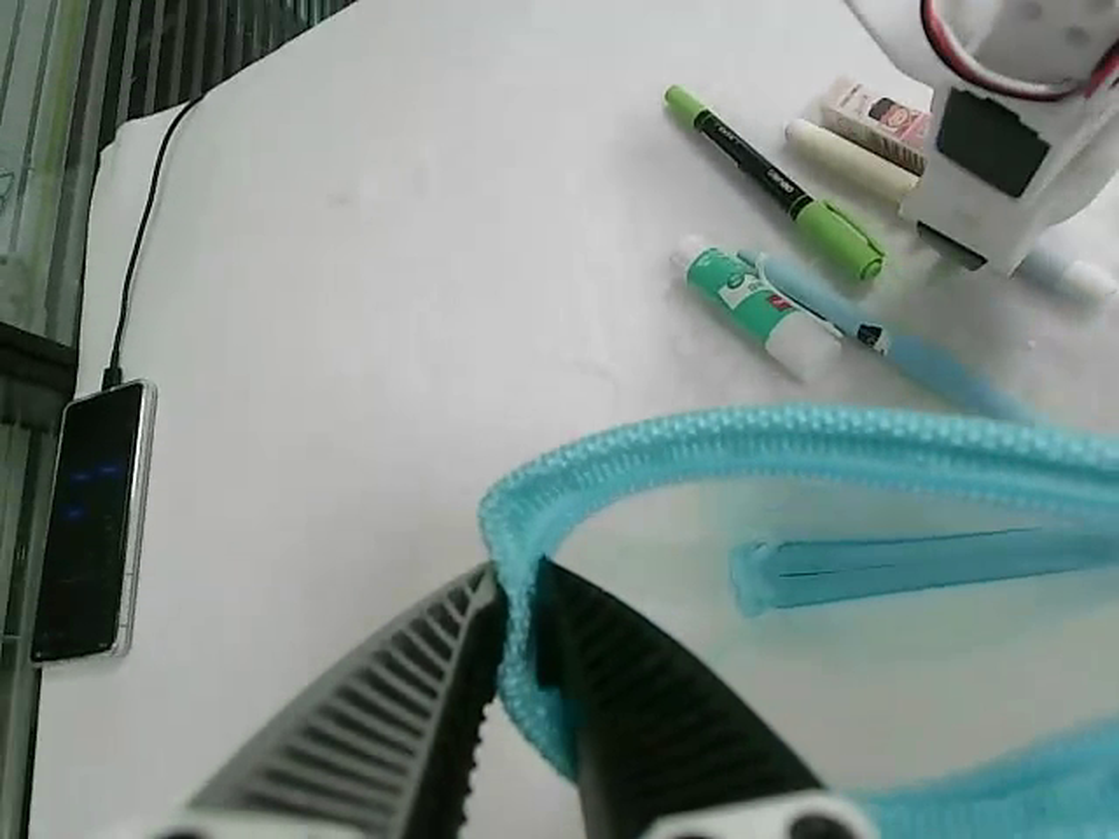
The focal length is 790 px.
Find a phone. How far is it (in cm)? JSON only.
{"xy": [88, 514], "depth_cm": 36.2}
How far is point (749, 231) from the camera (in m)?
0.274
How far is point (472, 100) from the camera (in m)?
0.315
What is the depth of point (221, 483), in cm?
34.5
